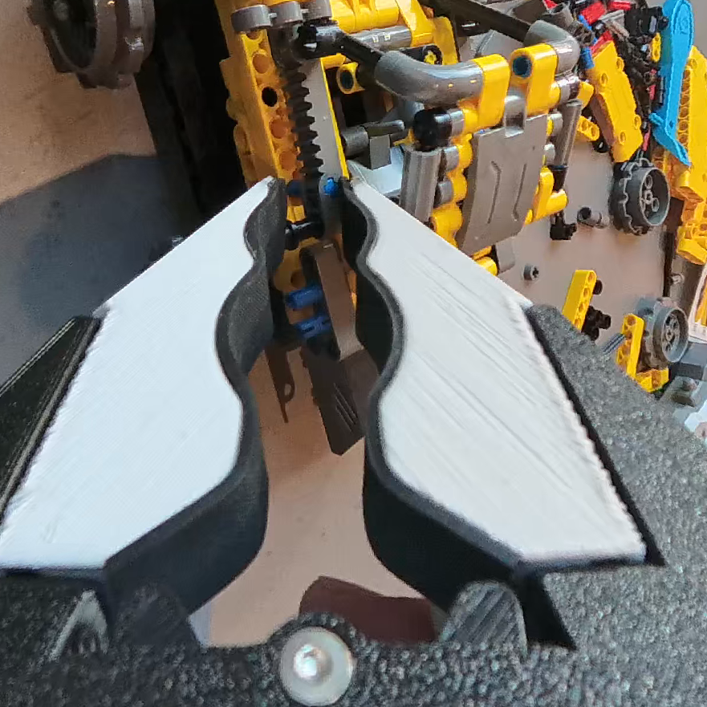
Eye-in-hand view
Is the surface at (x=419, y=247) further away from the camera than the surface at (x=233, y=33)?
nope
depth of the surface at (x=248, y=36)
13.5 centimeters
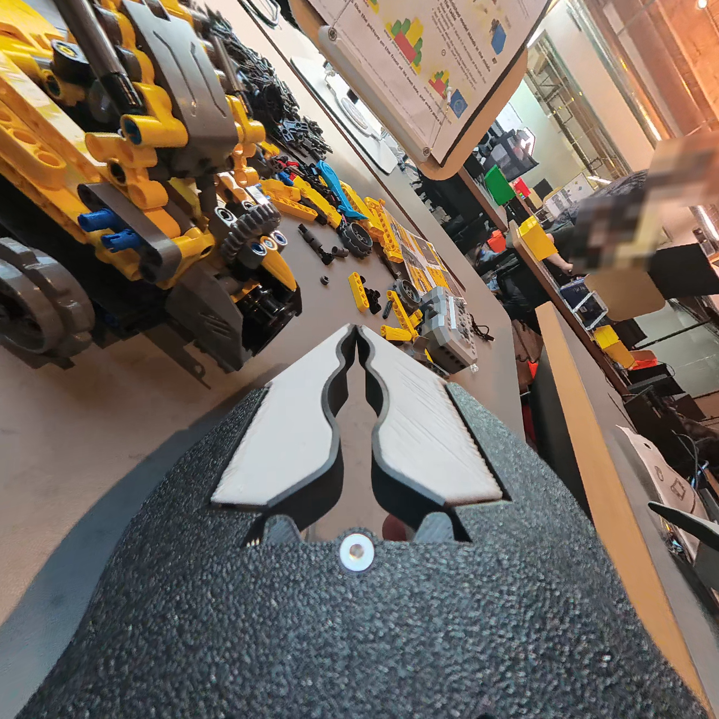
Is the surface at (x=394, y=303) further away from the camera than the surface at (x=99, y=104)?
yep
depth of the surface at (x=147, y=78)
8.9 centimeters
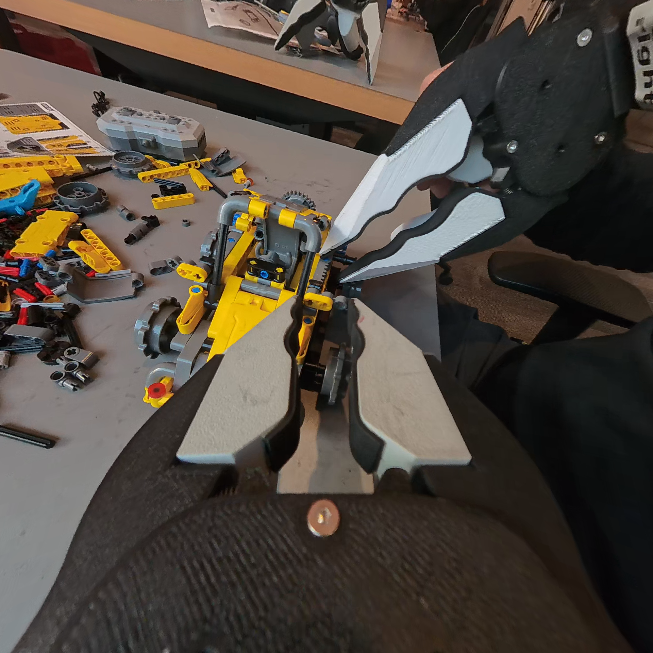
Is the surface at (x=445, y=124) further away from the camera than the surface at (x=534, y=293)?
nope
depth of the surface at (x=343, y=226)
16.1 centimeters
